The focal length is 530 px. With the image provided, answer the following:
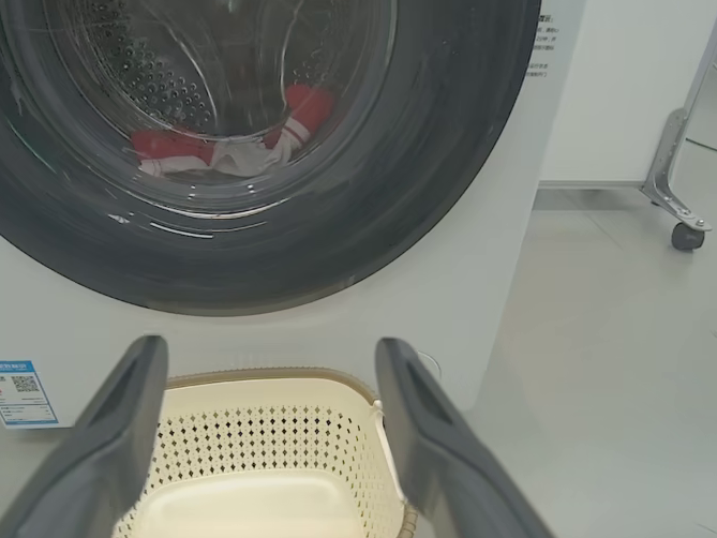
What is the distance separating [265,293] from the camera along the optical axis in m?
0.47

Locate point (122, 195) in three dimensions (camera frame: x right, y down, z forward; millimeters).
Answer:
(-206, -64, 438)

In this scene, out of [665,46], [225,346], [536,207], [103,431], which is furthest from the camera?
[536,207]

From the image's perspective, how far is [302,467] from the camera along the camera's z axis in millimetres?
587

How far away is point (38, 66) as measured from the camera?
39.3 centimetres

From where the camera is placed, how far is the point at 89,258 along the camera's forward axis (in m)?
0.42

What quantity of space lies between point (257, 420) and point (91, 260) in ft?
0.82

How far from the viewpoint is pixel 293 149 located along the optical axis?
486mm

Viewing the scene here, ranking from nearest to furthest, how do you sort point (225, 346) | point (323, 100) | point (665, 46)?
point (323, 100)
point (225, 346)
point (665, 46)

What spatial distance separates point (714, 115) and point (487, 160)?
196.0 centimetres

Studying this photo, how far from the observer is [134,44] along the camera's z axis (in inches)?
17.98

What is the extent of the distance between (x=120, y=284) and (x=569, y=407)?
23.66 inches

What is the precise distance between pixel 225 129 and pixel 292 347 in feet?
0.77

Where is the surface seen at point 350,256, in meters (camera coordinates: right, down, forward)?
(-0.008, -0.010, 0.460)

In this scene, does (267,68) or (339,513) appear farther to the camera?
(339,513)

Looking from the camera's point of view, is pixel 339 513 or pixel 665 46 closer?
pixel 339 513

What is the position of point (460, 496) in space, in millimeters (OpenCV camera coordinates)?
(13, 31, 71)

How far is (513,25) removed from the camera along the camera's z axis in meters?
0.38

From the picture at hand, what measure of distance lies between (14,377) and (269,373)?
288 millimetres

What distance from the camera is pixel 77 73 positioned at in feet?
1.41

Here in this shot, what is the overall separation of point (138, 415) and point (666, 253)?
124.1cm

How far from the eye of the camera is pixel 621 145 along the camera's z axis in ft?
3.90

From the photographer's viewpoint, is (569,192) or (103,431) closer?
(103,431)
